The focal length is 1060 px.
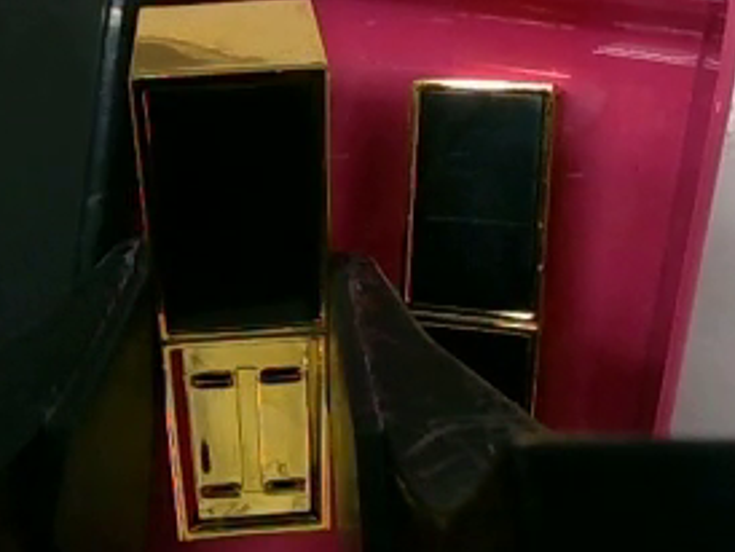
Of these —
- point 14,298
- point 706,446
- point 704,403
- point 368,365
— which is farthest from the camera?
point 704,403

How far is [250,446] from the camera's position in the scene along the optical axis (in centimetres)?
14.9

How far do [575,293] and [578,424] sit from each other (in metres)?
0.021

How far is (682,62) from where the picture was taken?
0.155 metres

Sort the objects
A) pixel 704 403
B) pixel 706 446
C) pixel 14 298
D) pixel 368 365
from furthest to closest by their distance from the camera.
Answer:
pixel 704 403, pixel 14 298, pixel 368 365, pixel 706 446

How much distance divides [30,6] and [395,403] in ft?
0.299

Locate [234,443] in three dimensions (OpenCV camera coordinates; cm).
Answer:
(-1.9, 2.3, 14.8)

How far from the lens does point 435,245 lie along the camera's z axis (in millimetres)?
166

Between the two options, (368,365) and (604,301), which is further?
(604,301)

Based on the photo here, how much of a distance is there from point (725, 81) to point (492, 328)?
1.96 inches

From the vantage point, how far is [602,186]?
0.162m

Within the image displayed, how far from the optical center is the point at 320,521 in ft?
0.515

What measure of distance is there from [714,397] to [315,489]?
180mm

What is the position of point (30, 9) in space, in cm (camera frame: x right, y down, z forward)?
(-4.9, -3.9, 14.7)

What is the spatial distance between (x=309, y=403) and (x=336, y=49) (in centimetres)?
5.8

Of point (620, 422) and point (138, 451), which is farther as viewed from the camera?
point (620, 422)

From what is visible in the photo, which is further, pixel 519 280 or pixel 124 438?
pixel 519 280

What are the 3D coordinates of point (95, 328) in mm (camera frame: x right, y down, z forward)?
(-28, 5, 109)

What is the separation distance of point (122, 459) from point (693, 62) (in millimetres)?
100

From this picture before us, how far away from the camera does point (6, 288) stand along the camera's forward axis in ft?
0.503

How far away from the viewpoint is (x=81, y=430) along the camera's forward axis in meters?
0.086

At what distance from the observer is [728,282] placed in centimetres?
29.7

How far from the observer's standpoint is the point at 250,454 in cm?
15.0
